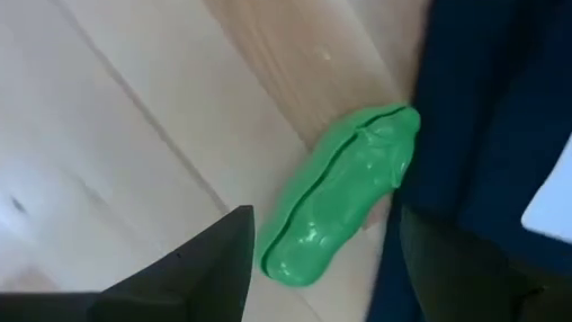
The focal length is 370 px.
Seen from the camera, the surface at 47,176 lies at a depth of 0.160 meters.
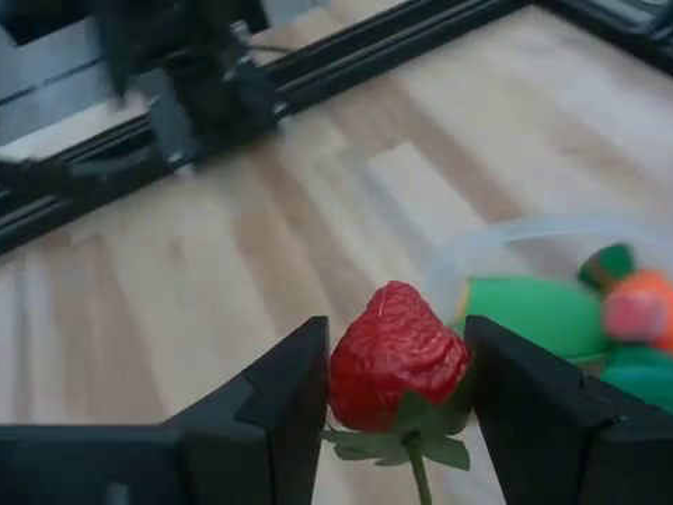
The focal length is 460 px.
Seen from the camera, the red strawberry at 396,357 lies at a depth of 0.089 meters.
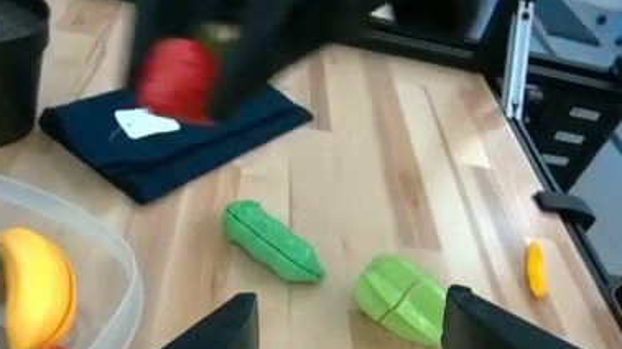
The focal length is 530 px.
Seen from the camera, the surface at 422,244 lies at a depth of 0.453 meters.
